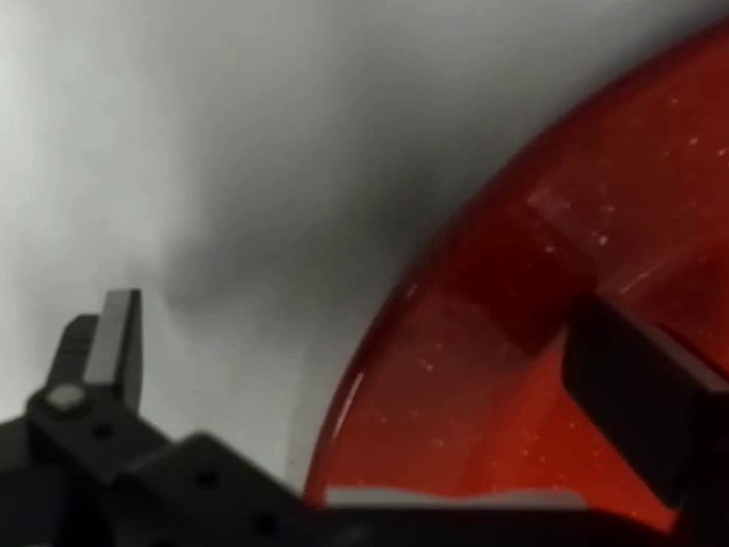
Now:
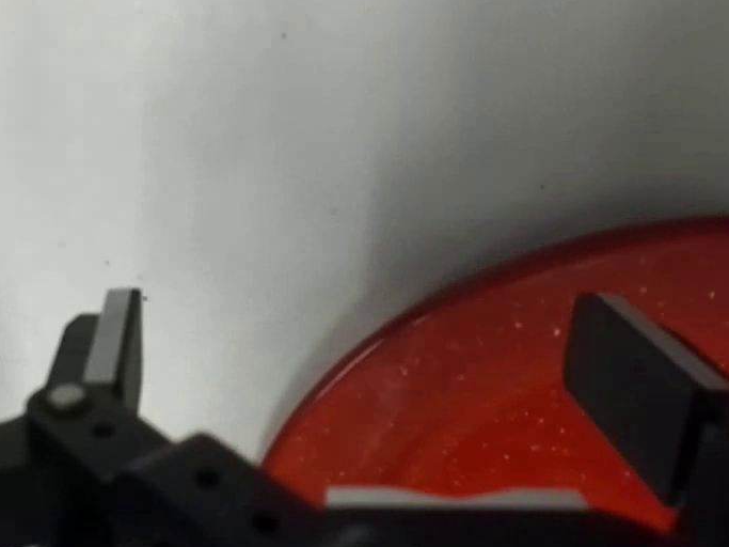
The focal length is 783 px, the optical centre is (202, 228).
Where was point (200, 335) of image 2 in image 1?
hidden
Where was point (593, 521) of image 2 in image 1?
on the gripper
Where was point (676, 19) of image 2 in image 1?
out of view
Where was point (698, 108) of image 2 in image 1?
out of view
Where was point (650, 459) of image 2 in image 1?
on the gripper
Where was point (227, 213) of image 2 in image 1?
hidden
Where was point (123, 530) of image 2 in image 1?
on the gripper
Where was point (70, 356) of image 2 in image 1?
on the gripper
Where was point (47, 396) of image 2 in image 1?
on the gripper
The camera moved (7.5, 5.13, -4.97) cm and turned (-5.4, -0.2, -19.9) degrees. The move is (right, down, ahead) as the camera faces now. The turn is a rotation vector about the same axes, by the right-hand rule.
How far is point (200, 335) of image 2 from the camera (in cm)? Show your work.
Match in image 1: hidden, so can't triangulate
Depth ≈ 24.0 cm
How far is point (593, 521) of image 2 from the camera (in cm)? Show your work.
Match in image 1: it moves with the camera, so can't triangulate
Depth ≈ 9.5 cm
